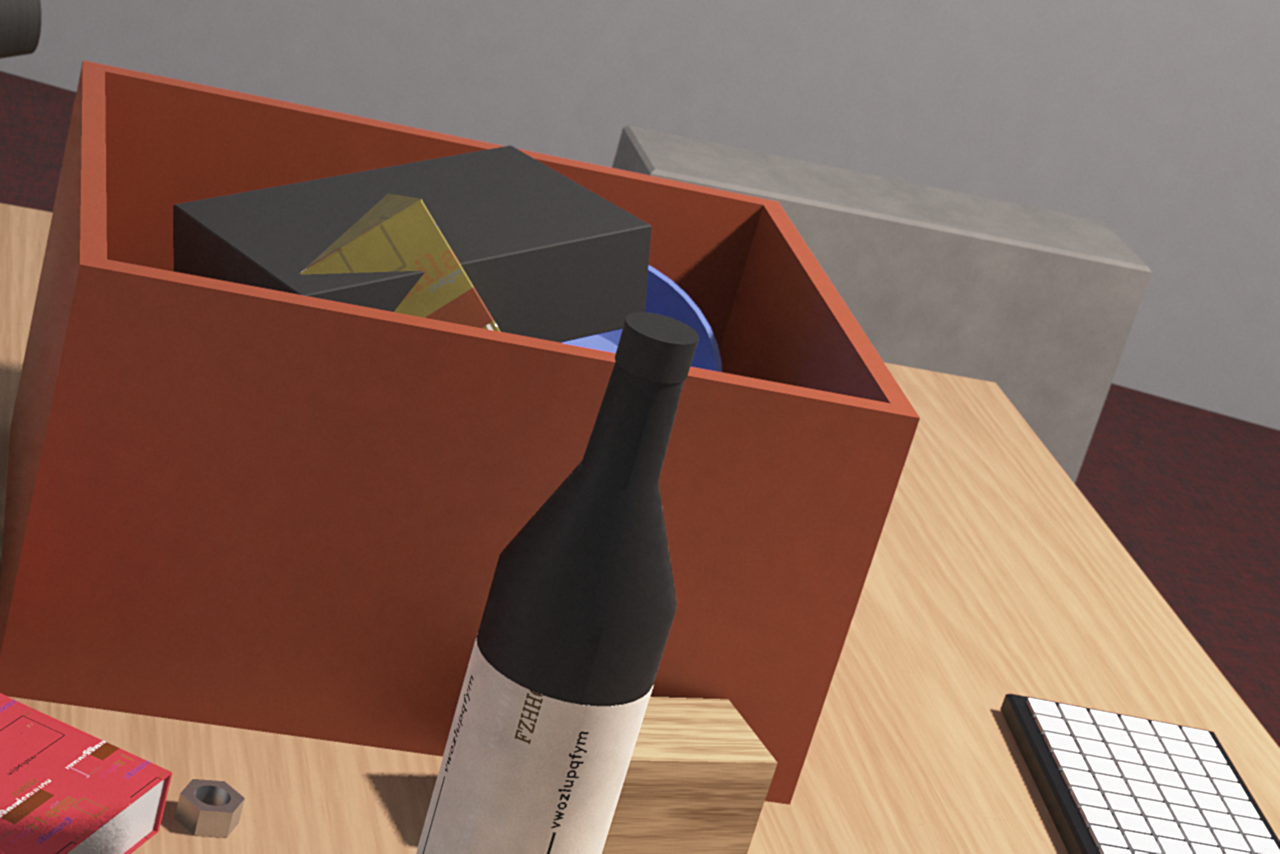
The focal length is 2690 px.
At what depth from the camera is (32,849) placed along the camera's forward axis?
1095mm

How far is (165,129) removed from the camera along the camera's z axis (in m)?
1.454

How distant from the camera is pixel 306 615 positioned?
1269 mm

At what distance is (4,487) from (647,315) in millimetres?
524

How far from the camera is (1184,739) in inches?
59.87

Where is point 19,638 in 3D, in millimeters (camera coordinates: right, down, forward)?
(-288, 98, 1246)

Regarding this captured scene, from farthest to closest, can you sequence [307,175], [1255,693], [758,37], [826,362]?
[758,37] → [1255,693] → [307,175] → [826,362]

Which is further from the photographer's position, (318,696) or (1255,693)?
(1255,693)

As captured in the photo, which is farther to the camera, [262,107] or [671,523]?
[262,107]

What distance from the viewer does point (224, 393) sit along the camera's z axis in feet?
3.981

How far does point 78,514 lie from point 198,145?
1.002 ft

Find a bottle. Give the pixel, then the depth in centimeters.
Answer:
(571, 632), 106.7 centimeters

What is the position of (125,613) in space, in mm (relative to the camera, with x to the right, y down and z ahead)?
(-240, 87, 1251)

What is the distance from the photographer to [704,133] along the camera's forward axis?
4565 mm

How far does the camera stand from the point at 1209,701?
1620mm

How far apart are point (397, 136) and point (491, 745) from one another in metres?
0.488

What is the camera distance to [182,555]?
1244 mm

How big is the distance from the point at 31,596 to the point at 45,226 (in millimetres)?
630
